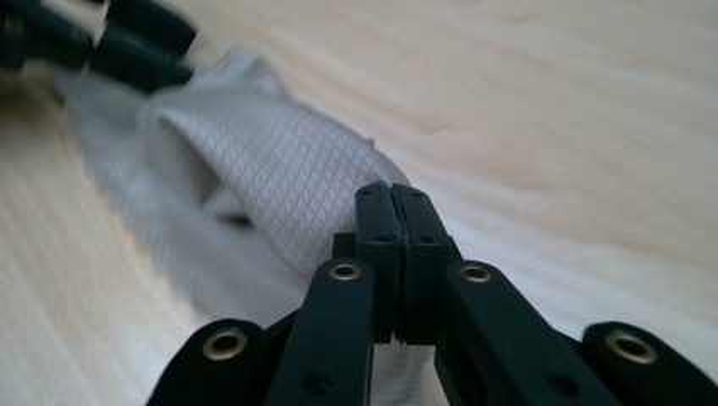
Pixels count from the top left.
In this image, the depth of the cloth at [280, 170] is roughly 4 inches.
The camera sees the spot at [703, 183] at a depth of 6 inches.
From the viewpoint of this photo, the spot at [249, 264] is 5 inches away.
From the viewpoint of this photo, the spot at [19, 234] is 6 inches away.
Measured in 3D, the distance from the spot at [65, 44] to the cloth at [280, 170] is 5 inches.
The distance between the lens and the spot at [302, 134] is 5 inches.
Looking at the spot at [220, 110] and the spot at [65, 44], what sits nearer the lens is the spot at [220, 110].
As the crow flies, the spot at [502, 315] to the spot at [19, 234] is 8 inches.
